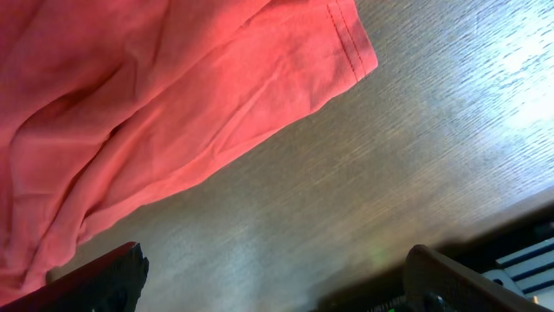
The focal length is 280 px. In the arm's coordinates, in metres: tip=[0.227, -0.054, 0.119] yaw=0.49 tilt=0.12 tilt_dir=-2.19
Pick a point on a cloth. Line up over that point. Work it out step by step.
Cloth: at (151, 85)
Spot straight below the gripper: (294, 124)
Offset right in the picture ≈ -0.091 m
Offset up in the picture ≈ 0.031 m
Picture right, in the arm's axes = (cos(yaw), sin(yaw)) = (cos(0.49), sin(0.49)) = (0.882, 0.471)
Picture up, in the arm's axes = (-sin(yaw), cos(yaw)) = (-0.471, 0.882)
Move = offset right · picture right + offset up · picture up = -0.091 · (0.882, 0.471) + 0.031 · (-0.471, 0.882) = (-0.095, -0.016) m
New position = tip + move = (0.227, -0.054) + (-0.095, -0.016) = (0.132, -0.070) m
Distance to move = √((-0.095)² + (-0.016)²) = 0.096 m
Already lined up (within 0.02 m)? 0.096 ≥ 0.02, so no
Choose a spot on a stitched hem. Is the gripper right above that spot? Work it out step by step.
Stitched hem: at (357, 46)
Spot straight below the gripper: (294, 124)
Offset right in the picture ≈ 0.037 m
Offset up in the picture ≈ 0.054 m
Picture right, in the arm's axes = (cos(yaw), sin(yaw)) = (cos(0.49), sin(0.49)) = (0.882, 0.471)
Picture up, in the arm's axes = (-sin(yaw), cos(yaw)) = (-0.471, 0.882)
Move = offset right · picture right + offset up · picture up = 0.037 · (0.882, 0.471) + 0.054 · (-0.471, 0.882) = (0.007, 0.065) m
New position = tip + move = (0.227, -0.054) + (0.007, 0.065) = (0.234, 0.011) m
Distance to move = √(0.007² + 0.065²) = 0.065 m
Lined up (within 0.02 m)? 0.065 ≥ 0.02, so no
